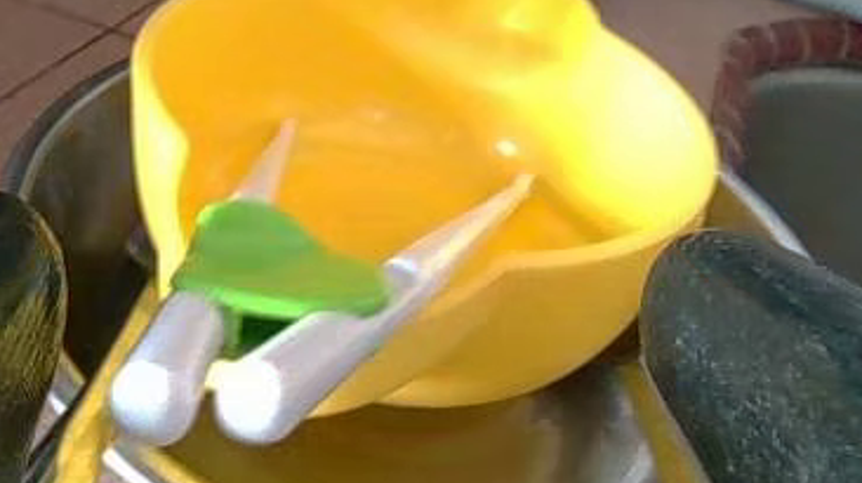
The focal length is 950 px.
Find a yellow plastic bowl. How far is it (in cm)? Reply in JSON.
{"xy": [436, 71], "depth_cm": 23.2}
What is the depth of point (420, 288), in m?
0.12
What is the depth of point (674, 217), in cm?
16.7
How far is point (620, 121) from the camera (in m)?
0.20
